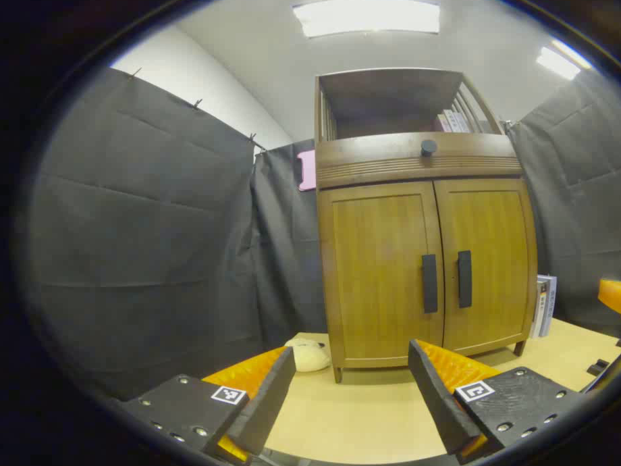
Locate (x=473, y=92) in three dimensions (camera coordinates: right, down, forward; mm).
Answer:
(451, -482, 363)

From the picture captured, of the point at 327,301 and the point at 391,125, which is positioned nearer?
the point at 327,301

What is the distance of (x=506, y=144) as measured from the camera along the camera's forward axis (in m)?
0.30

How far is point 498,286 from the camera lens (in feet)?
0.99

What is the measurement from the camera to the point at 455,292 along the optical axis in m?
0.32

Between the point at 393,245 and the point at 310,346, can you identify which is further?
the point at 310,346

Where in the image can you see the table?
(350, 422)

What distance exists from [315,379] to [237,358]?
41.5cm

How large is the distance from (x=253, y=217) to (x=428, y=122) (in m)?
0.81

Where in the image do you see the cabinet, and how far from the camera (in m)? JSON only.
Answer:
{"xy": [421, 260], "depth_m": 0.340}

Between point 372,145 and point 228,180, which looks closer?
point 372,145

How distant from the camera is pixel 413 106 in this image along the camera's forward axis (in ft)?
1.66

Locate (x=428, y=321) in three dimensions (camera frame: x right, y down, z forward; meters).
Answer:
(0.215, 0.191, 0.329)

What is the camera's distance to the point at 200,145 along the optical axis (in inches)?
26.54

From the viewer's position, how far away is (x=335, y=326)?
0.36m

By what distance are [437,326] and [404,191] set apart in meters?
0.30

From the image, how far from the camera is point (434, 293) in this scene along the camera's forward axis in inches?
12.54

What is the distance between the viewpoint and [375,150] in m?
0.36

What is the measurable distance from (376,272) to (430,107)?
60.2cm
